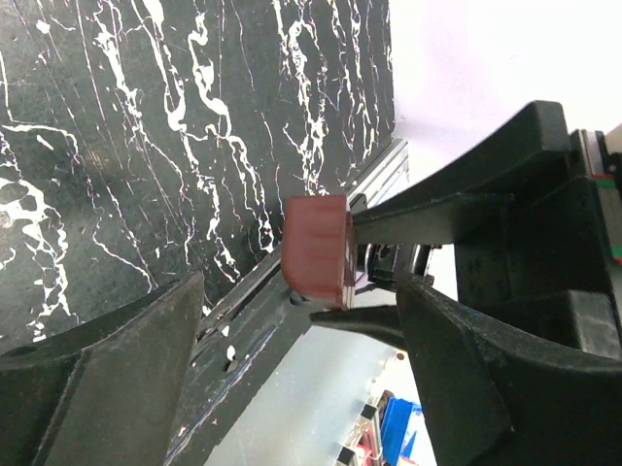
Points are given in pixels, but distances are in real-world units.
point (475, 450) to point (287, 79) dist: 39.6 centimetres
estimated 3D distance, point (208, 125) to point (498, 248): 25.5 centimetres
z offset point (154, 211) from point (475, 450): 22.4 centimetres
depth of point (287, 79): 40.6 centimetres
